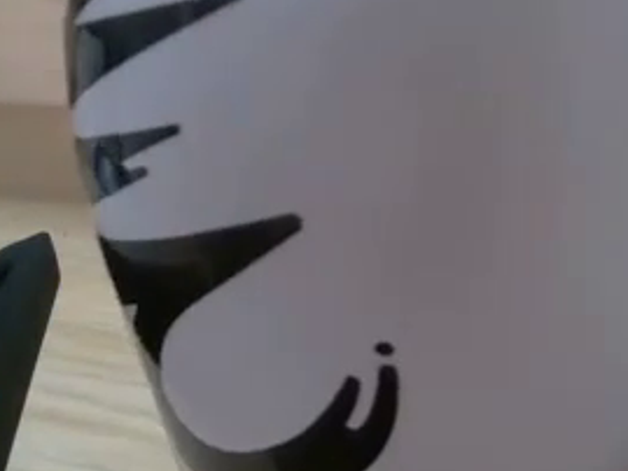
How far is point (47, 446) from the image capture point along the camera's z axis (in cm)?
23.5

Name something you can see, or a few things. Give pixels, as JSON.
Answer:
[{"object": "bottle", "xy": [449, 218]}]

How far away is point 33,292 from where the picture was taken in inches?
4.27

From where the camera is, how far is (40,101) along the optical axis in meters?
0.50

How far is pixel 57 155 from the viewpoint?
1.413ft
